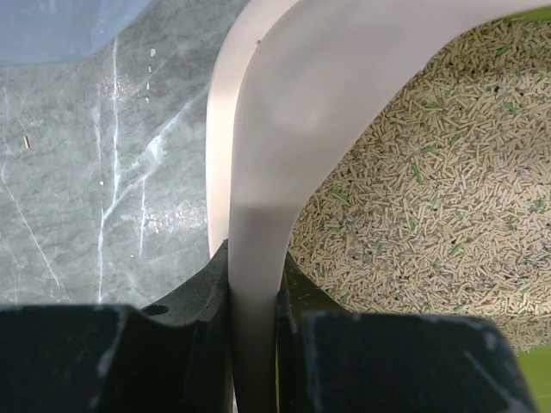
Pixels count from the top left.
Operator: i need the depth for point [159, 169]
In mm, please. Roughly is fine.
Robot: 232 millimetres
Operator: i need the depth for point [257, 341]
In mm, please. Roughly is fine.
Robot: 101 millimetres
Operator: i need the depth for point [43, 21]
In mm, please. Roughly is fine.
Robot: 64 millimetres
Operator: i need the depth for point [427, 398]
In mm, please. Roughly is fine.
Robot: 29 millimetres
